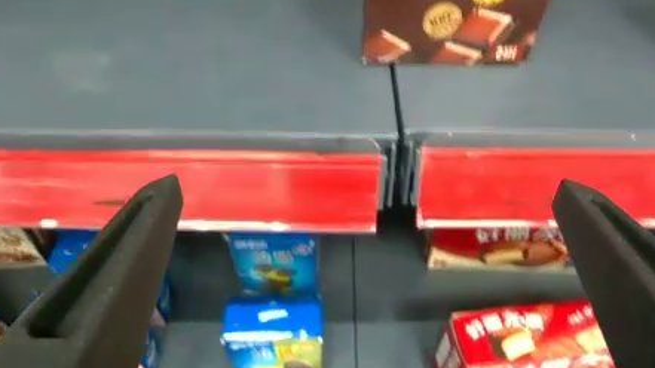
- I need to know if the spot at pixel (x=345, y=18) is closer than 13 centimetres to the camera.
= No.
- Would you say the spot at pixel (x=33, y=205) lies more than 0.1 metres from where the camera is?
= Yes.
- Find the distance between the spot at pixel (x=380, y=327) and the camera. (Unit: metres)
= 0.612
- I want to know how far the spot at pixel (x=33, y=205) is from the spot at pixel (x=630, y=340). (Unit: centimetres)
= 26.2
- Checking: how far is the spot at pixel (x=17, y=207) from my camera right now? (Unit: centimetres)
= 24.9
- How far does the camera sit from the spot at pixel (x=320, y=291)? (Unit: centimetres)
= 64.2
